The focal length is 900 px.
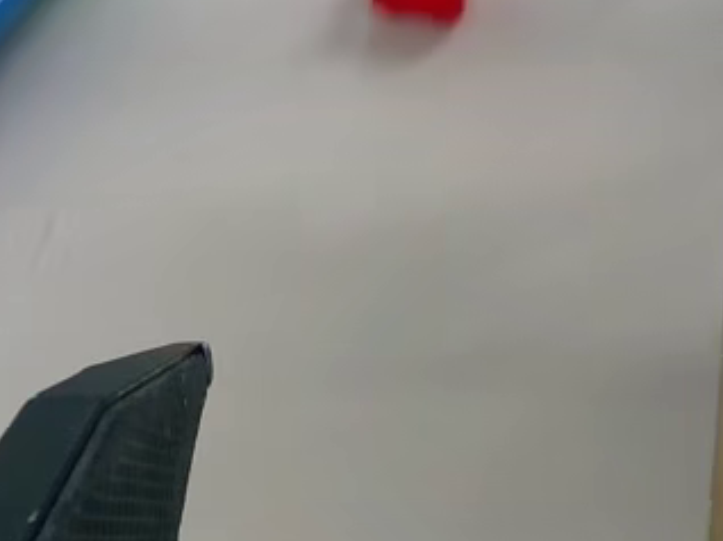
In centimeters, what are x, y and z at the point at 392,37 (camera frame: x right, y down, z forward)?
(1.1, -7.7, 30.1)

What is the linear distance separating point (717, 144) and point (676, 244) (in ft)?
0.137

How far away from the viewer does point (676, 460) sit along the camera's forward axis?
226 millimetres

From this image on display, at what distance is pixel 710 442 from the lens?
0.229 meters

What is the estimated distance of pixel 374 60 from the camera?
29.6 cm

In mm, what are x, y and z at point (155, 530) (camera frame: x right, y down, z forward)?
(-19, 25, 85)

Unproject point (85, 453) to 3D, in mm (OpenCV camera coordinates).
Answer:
(-22, 15, 72)

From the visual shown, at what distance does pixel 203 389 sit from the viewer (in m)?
0.103

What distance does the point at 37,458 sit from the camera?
0.071m

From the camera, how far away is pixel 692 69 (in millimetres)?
293

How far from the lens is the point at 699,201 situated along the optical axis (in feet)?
0.877

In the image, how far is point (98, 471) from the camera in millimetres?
73

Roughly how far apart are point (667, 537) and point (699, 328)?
63 millimetres

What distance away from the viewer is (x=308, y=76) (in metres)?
0.293
